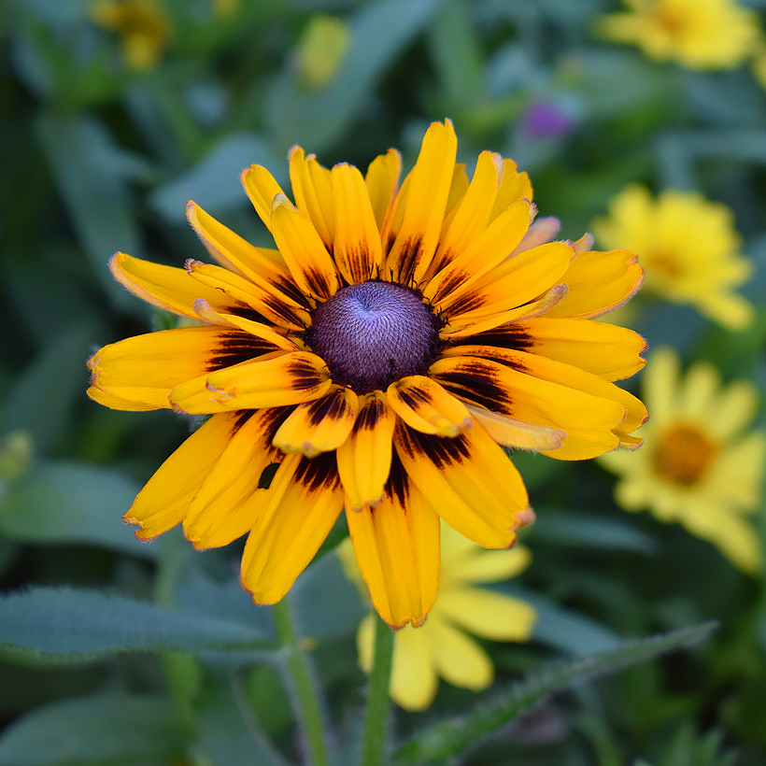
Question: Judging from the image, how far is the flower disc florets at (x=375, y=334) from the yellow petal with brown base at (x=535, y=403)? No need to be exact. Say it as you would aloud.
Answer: Twenty-six millimetres.

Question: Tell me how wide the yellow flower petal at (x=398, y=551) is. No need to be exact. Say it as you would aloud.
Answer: Eleven millimetres.

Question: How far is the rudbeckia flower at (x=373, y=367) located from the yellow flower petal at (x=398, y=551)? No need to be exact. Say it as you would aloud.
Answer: Twenty-nine millimetres.

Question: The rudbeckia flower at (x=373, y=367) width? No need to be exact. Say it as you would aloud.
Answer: Seventy-seven millimetres.

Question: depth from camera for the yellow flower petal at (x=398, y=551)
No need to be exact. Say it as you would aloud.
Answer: One hundred seventy-one millimetres.

